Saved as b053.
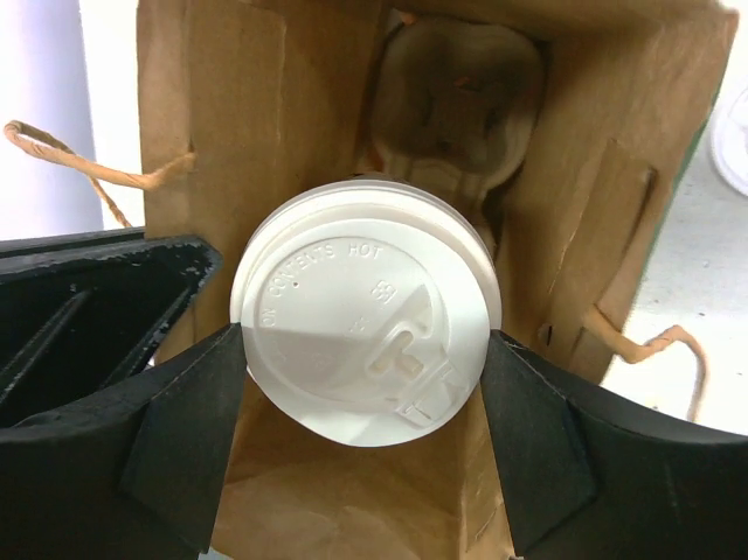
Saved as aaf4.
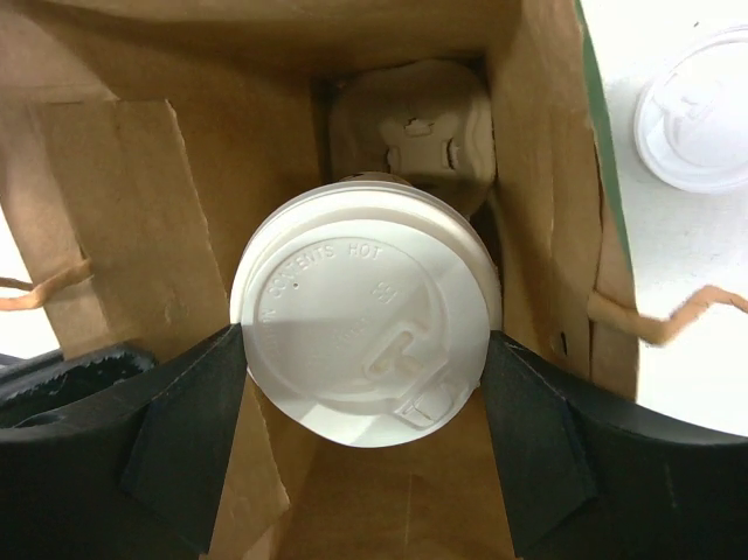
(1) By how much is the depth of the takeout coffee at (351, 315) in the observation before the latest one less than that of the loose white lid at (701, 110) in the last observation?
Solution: 13.5 cm
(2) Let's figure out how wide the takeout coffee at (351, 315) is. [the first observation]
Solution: 7.9 cm
